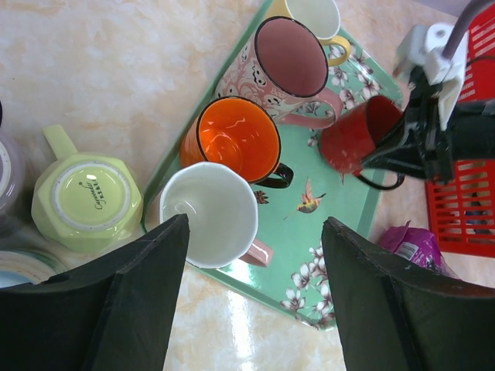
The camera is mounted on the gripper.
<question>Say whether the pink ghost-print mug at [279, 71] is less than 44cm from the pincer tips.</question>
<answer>Yes.</answer>
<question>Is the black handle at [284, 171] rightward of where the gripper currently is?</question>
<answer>Yes.</answer>
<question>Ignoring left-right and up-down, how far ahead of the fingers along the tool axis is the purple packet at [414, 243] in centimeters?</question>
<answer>Approx. 13.0cm.</answer>
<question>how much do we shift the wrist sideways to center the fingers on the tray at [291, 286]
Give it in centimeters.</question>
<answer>4.9cm right.</answer>
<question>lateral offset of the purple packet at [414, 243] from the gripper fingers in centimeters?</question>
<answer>22.7cm right.</answer>
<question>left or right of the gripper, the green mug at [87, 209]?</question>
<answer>Left.</answer>
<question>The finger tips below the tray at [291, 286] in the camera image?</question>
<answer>No.</answer>
